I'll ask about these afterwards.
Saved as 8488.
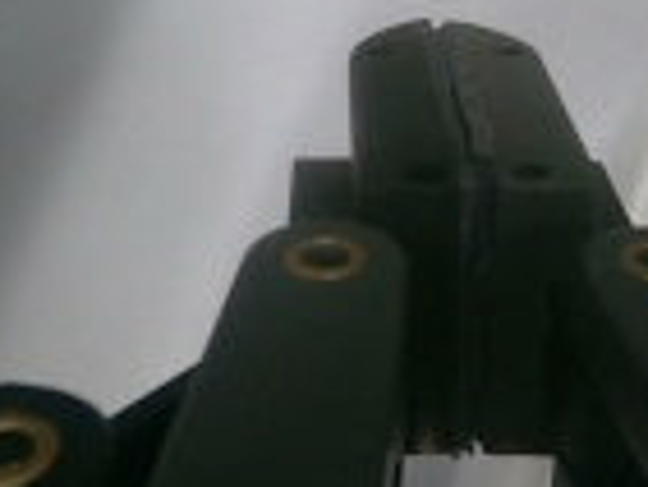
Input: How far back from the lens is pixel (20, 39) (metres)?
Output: 0.170
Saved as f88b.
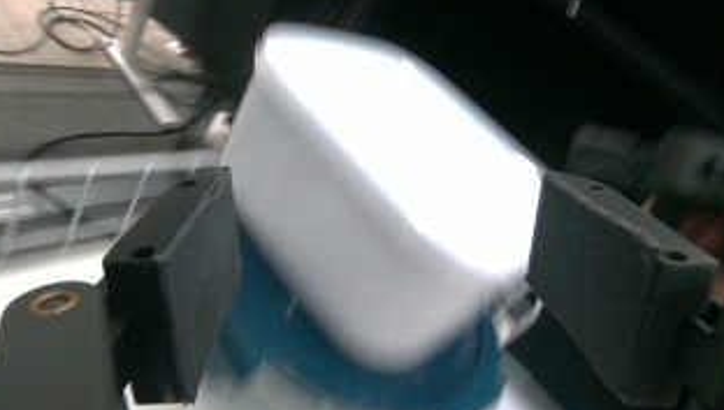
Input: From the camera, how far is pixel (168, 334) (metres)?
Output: 0.078
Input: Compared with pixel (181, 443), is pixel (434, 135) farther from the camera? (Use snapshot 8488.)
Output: yes
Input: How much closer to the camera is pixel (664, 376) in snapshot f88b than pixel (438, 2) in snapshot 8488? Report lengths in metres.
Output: 0.095
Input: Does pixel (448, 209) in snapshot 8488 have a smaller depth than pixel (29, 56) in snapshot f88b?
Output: yes
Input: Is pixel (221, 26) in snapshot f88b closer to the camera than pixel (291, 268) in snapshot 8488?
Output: no
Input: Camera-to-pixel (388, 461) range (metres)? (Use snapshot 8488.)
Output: 0.062
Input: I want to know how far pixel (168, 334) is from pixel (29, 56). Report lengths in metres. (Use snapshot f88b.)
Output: 2.093
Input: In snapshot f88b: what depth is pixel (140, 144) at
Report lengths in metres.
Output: 1.729
